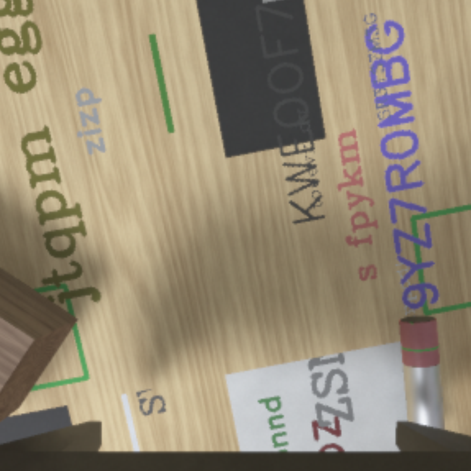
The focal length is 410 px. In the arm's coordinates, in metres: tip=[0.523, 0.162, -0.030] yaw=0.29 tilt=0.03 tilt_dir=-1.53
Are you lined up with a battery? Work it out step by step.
Battery: pixel (422, 370)
Spot straight below the gripper: (246, 403)
Gap right in the picture ~ 0.069 m
Gap up in the picture ~ 0.019 m
Picture right, in the arm's axes = (cos(yaw), sin(yaw)) = (cos(0.29), sin(0.29)) = (0.958, 0.286)
Picture up, in the arm's axes = (-sin(yaw), cos(yaw)) = (-0.286, 0.958)
Move = gap right * picture right + gap up * picture up = 0.069 * (0.958, 0.286) + 0.019 * (-0.286, 0.958) = (0.061, 0.038) m
Goal = tip + move = (0.523, 0.162) + (0.061, 0.038) = (0.584, 0.200) m
Distance to move = sqrt(0.061**2 + 0.038**2) = 0.072 m
Lined up (within 0.02 m)? 0.072 >= 0.02, so no
